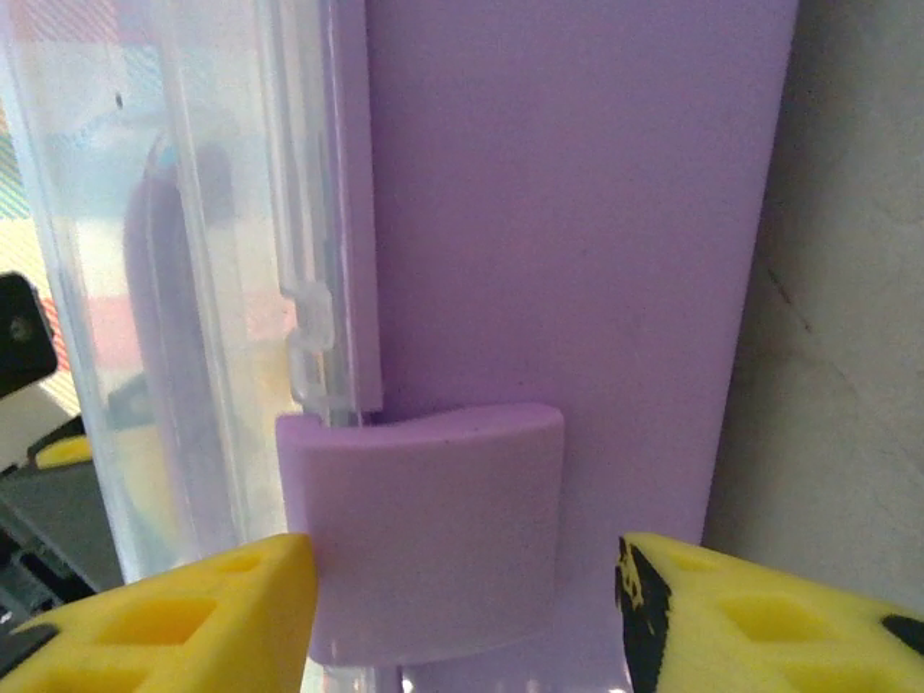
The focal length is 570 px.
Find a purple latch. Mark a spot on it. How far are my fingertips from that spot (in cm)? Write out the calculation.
Where the fingertips would meet: at (464, 562), depth: about 9.3 cm
Purple latch: at (422, 527), depth: about 9.0 cm
Ahead = object depth - fingertip depth = 9.0 - 9.3 = -0.3 cm
Right of the fingertips: about -0.7 cm
Down from the fingertips: about -0.7 cm
Total distance = sqrt(ahead^2 + right^2 + down^2) = sqrt((-0.3)^2 + (-0.7)^2 + (-0.7)^2) = 1.0 cm
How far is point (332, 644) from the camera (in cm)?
9.3
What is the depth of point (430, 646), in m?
0.096
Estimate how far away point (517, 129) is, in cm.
8.0
